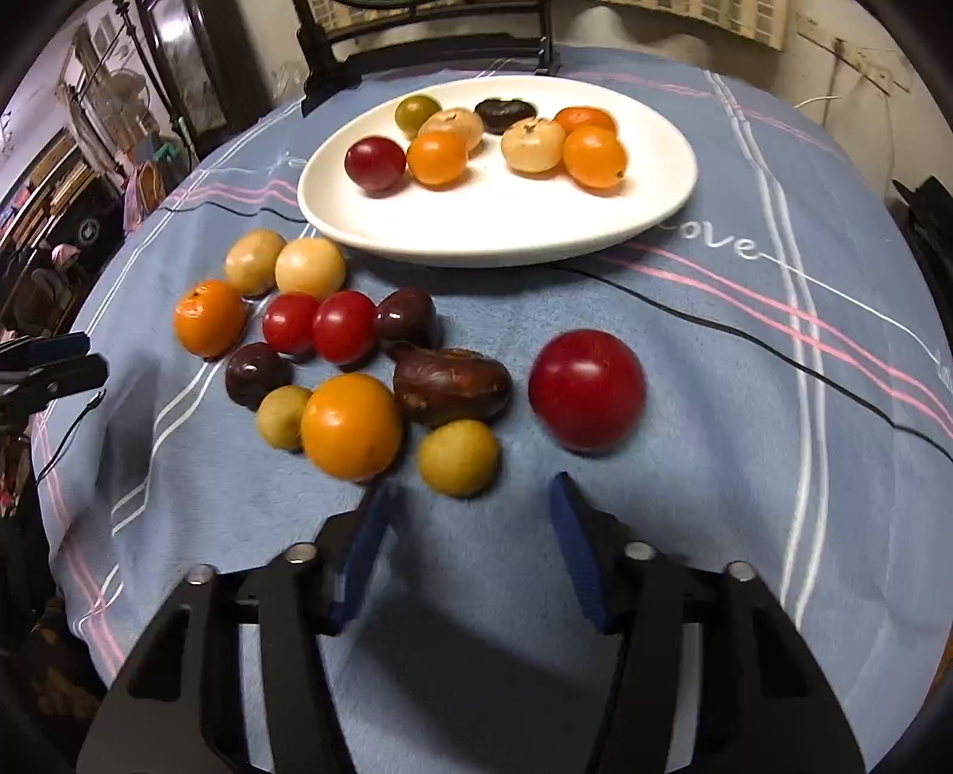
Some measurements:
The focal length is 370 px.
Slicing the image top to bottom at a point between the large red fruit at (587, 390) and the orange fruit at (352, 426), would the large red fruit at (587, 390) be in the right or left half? right
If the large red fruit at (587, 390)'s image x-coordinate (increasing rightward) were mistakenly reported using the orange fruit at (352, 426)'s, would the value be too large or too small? too small
